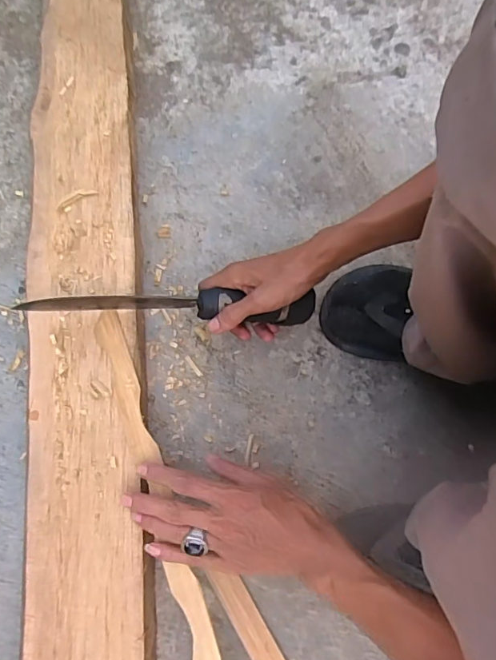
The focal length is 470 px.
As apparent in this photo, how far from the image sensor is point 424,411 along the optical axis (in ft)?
1.764

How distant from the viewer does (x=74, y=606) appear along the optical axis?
425 mm

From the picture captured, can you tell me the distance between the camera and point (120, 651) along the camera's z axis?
0.414 metres

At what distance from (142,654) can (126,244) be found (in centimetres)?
40.2

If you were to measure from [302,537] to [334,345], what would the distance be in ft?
0.721

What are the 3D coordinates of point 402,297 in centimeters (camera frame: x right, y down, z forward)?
(16.3, -3.5, 51.5)

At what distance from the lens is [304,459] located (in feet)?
1.706

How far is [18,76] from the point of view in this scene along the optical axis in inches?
24.32

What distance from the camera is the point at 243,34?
2.145ft

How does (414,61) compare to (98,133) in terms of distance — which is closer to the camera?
(98,133)

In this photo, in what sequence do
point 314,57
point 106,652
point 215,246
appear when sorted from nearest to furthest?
point 106,652 → point 215,246 → point 314,57

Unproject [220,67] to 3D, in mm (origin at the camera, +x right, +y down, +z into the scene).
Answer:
(-39, -359, 641)

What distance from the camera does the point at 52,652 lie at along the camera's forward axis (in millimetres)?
413

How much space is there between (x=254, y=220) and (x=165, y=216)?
0.111 metres

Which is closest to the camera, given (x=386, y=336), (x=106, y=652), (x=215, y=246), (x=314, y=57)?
(x=106, y=652)

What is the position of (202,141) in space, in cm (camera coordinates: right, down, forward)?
(-6.0, -24.7, 61.0)

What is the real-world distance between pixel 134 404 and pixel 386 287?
0.297m

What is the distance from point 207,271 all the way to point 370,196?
0.226 m

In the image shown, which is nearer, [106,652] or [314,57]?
[106,652]

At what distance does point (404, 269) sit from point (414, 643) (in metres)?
0.361

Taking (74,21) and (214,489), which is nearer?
(214,489)

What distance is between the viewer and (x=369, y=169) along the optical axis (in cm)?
61.4

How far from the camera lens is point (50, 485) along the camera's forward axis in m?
0.450
